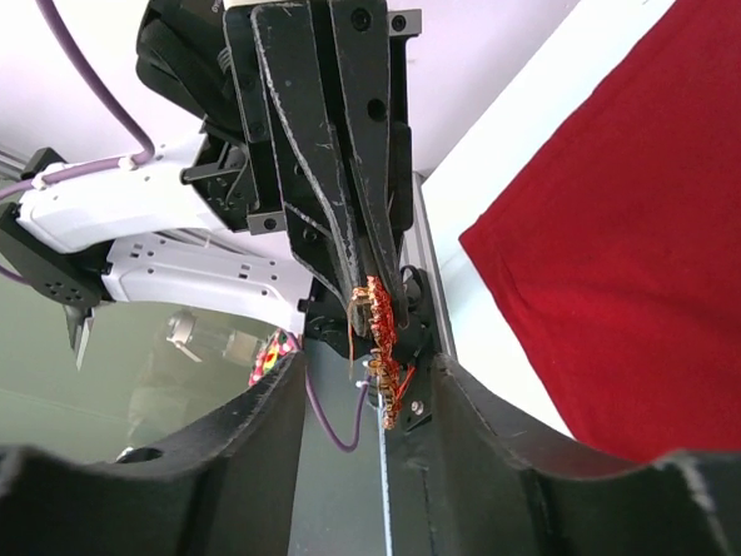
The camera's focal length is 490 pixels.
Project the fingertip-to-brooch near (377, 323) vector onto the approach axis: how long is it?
about 2.2 centimetres
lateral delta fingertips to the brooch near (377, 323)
0.3 centimetres to the right
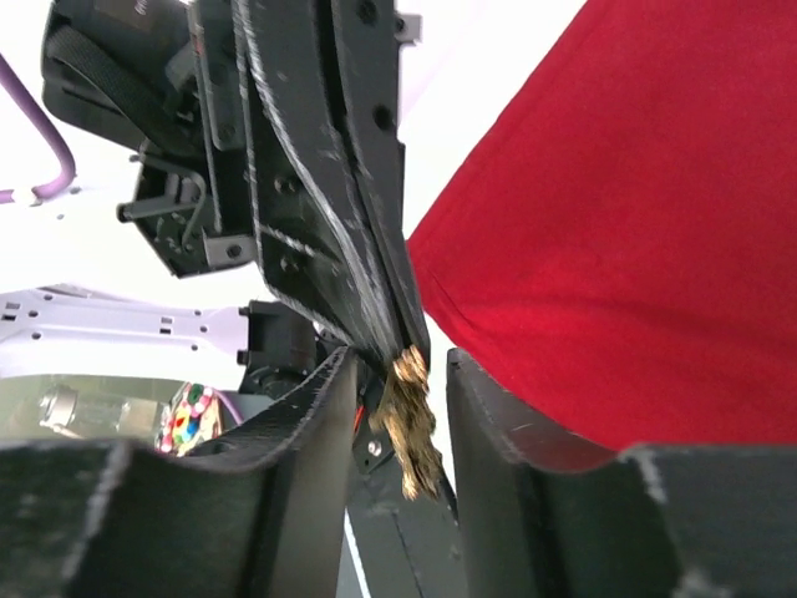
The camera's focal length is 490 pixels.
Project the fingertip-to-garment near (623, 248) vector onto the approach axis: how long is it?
about 17.9 centimetres
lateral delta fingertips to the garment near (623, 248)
16.5 centimetres to the right
